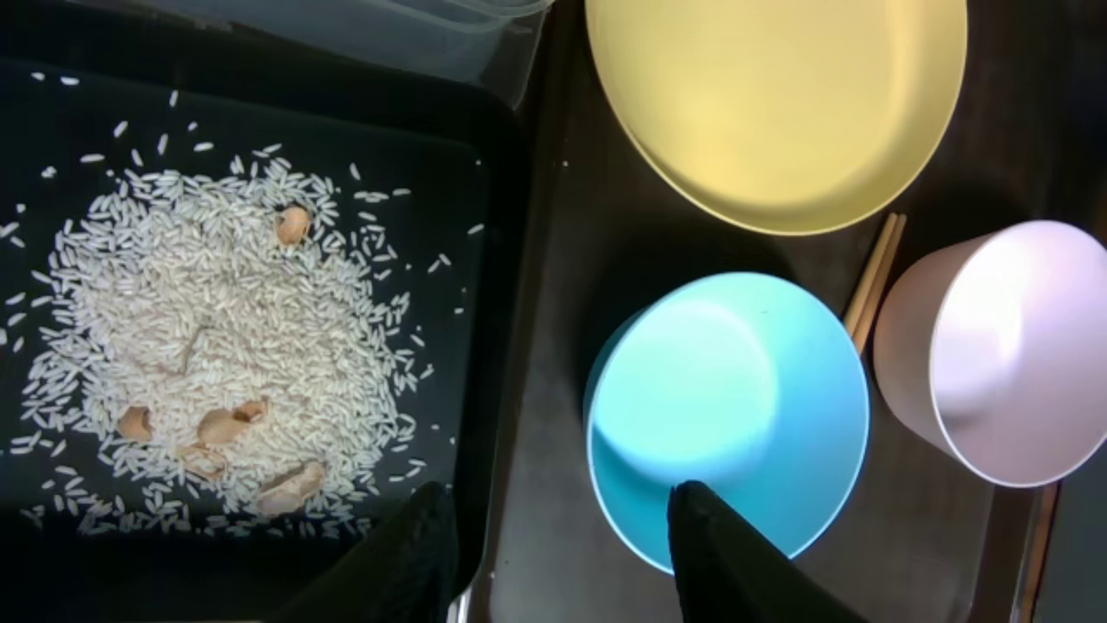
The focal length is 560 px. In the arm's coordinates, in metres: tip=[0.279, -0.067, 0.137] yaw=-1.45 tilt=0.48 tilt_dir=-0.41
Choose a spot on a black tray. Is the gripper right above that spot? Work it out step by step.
Black tray: pixel (428, 135)
Going straight down, the gripper lands at: (466, 379)
Gap right in the image: about -0.016 m
Gap up in the image: about 0.098 m
Image right, in the arm's axes = (cos(yaw), sin(yaw)) = (cos(-1.45), sin(-1.45)) = (0.121, -0.993)
Image up, in the arm's axes = (-sin(yaw), cos(yaw)) = (0.993, 0.121)
Move = gap right * image right + gap up * image up = -0.016 * (0.121, -0.993) + 0.098 * (0.993, 0.121) = (0.095, 0.028) m
Target = tip + move = (0.279, -0.067) + (0.095, 0.028) = (0.374, -0.039) m
Distance to move = sqrt(0.095^2 + 0.028^2) = 0.099 m
Lined up (within 0.02 m)? 0.099 >= 0.02, so no
